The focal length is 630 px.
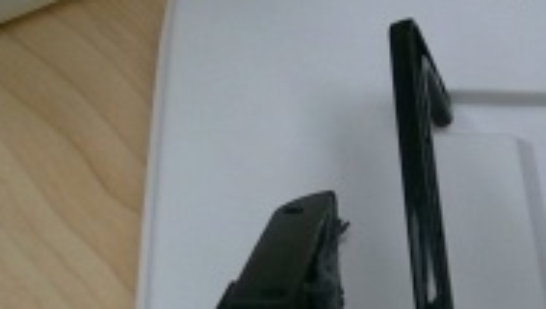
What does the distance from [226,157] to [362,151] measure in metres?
0.04

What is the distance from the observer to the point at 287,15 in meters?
0.22

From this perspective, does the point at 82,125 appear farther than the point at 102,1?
No

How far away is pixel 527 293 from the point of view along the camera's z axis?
0.17m

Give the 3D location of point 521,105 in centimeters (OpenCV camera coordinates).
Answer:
(8.4, -1.7, 20.3)

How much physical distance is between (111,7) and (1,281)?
10.7 centimetres

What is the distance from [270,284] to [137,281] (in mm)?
135

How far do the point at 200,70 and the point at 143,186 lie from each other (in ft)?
0.14

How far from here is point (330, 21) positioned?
0.22 metres

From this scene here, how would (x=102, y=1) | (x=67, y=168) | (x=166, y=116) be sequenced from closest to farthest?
1. (x=166, y=116)
2. (x=67, y=168)
3. (x=102, y=1)

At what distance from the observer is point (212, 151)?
193mm

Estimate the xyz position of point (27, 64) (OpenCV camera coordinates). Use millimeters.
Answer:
(-82, -30, 241)

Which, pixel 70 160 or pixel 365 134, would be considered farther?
pixel 70 160

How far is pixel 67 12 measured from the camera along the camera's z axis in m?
0.25

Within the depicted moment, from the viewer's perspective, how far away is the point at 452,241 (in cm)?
17.8

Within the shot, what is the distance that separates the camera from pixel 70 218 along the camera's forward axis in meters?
0.21

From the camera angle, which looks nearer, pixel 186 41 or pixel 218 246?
pixel 218 246

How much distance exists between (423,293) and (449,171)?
6.6cm

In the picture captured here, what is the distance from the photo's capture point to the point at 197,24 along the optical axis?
0.707 feet

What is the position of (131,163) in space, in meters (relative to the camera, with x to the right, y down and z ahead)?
(-0.045, 0.003, 0.224)

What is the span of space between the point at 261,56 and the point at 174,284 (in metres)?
0.08

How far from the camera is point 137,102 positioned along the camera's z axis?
0.23 metres

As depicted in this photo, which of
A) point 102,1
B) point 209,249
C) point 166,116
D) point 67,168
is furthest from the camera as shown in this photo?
point 102,1
